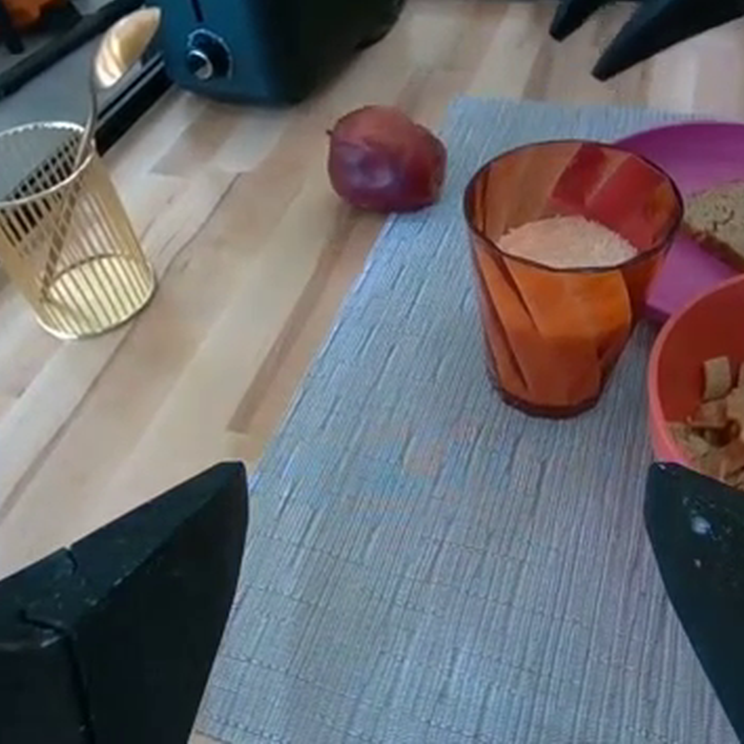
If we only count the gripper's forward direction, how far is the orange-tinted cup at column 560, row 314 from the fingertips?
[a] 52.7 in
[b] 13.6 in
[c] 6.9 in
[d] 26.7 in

[c]

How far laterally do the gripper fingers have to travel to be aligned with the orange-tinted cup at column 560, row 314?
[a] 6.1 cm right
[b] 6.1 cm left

[a]

